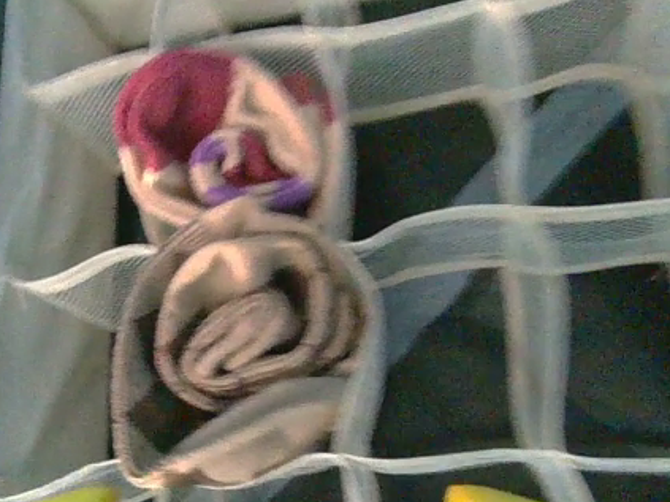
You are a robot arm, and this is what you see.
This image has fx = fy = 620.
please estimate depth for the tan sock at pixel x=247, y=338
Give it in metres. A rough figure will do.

0.20

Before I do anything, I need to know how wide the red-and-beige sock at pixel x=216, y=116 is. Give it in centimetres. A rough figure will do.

7

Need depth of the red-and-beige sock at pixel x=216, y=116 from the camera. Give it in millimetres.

224

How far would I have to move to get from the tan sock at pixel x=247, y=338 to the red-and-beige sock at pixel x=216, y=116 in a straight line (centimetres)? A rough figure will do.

8

